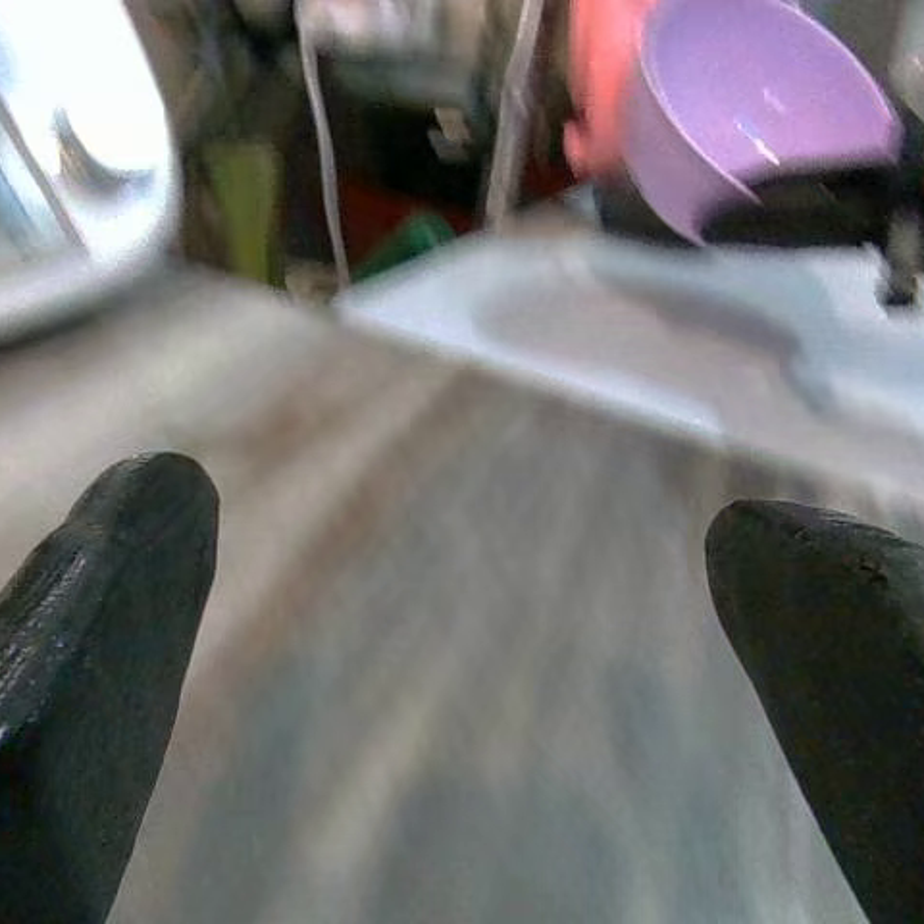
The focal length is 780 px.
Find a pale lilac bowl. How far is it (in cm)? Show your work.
Position in the image: (745, 97)
Endpoints: (628, 143), (849, 52)
Span in pixels = √((849 − 628)² + (143 − 52)²) = 239 px
Physical span ≈ 11.7 cm
Distance from the camera = focal length × physical span / span in pixels = 780 × 11.7 / 239 = 38.2 cm
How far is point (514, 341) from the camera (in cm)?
36.5
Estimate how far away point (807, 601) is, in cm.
8.1
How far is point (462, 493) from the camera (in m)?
0.249
